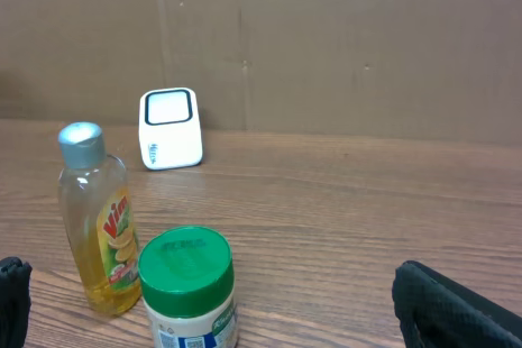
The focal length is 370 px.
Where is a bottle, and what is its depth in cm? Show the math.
Pixel: (94, 200)
Edges: (65, 224), (131, 212)
Span in the image = √((131 - 65)² + (224 - 212)²) = 67 px
Real span ≈ 5.0 cm
Distance from the camera = focal length × real span / span in the image = 370 × 5.0 / 67 = 27.6 cm
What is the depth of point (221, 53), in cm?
61.4
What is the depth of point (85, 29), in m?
0.680
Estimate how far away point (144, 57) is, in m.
0.665
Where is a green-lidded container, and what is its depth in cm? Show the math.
Pixel: (186, 257)
Edges: (140, 279), (232, 266)
Span in the image = √((232 - 140)² + (279 - 266)²) = 93 px
Real span ≈ 6.1 cm
Distance from the camera = focal length × real span / span in the image = 370 × 6.1 / 93 = 24.3 cm
